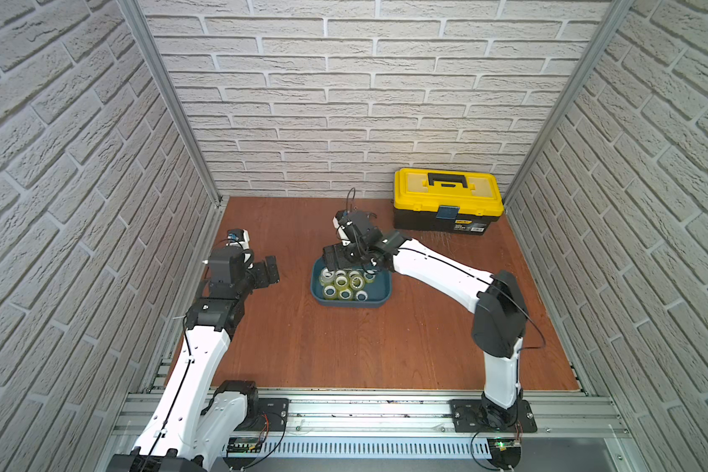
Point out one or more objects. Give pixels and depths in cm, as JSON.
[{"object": "aluminium base rail", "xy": [398, 418], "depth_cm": 76.9}, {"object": "yellow black toolbox", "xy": [465, 202], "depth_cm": 100.4}]
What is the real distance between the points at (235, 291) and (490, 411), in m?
0.599
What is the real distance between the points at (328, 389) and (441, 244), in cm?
61.2
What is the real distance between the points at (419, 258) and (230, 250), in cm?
36.9
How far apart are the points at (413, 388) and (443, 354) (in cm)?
13.1
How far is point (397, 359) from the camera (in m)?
0.851
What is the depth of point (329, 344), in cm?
86.9
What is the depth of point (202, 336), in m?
0.500
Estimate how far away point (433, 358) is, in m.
0.849
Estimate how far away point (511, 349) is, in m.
0.522
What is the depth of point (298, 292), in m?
0.976
